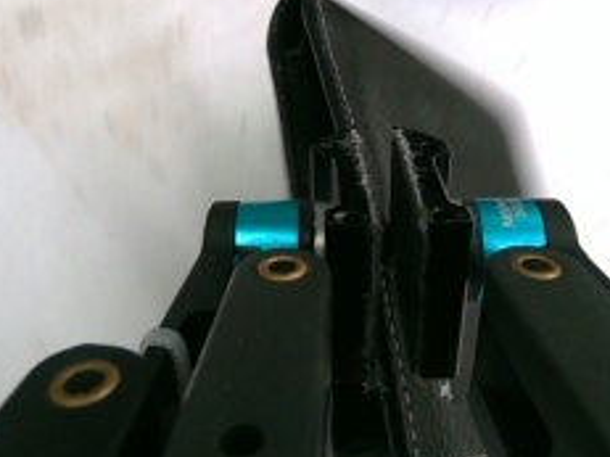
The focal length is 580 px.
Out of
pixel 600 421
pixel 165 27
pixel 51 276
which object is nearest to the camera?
pixel 600 421

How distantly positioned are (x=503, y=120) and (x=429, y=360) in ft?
0.480

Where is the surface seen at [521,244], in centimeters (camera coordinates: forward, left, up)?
(8.7, -3.3, -0.2)

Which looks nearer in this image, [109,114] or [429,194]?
[429,194]

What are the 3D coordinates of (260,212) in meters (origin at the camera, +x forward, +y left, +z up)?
(0.095, 0.007, 0.003)

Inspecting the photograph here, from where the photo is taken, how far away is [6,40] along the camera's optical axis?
0.644ft

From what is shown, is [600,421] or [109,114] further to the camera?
[109,114]

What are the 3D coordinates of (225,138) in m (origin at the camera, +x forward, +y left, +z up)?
(0.191, 0.026, 0.030)

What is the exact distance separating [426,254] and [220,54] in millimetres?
147

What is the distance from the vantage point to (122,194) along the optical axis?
0.176 meters

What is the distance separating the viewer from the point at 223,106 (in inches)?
7.77

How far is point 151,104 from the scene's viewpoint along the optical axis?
193mm

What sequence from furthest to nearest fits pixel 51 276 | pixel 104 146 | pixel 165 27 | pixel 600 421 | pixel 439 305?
pixel 165 27 → pixel 104 146 → pixel 51 276 → pixel 439 305 → pixel 600 421

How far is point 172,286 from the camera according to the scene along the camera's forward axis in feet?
0.539

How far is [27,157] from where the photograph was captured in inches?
6.95

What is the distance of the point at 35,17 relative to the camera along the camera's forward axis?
0.666ft

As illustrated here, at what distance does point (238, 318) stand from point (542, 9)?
24.4cm

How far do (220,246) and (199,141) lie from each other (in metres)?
0.104

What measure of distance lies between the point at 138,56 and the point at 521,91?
147 millimetres

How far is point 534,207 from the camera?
91 millimetres

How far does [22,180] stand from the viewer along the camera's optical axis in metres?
0.172

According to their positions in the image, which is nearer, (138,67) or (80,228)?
(80,228)

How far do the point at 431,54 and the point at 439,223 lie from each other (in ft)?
0.524
